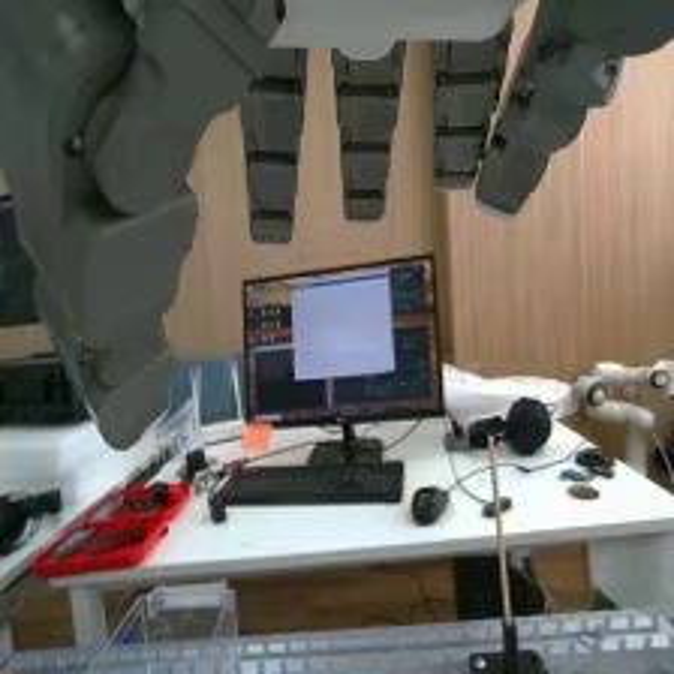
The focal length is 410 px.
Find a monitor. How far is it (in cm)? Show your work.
Position in the image: (353, 344)
Opposite edges: (244, 364), (436, 351)
Span in the image = √((436 − 244)² + (364 − 351)²) = 192 px
True span ≈ 52.3 cm
Depth = focal length × true span / span in the image = 410 × 52.3 / 192 = 111.7 cm
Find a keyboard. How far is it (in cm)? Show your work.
Position in the image: (383, 482)
Opposite edges: (224, 490), (401, 481)
Span in the image = √((401 − 224)² + (490 − 481)²) = 177 px
True span ≈ 41.3 cm
Depth = focal length × true span / span in the image = 410 × 41.3 / 177 = 95.7 cm
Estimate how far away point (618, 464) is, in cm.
90.0
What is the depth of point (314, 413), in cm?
110.8
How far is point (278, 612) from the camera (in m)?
1.843
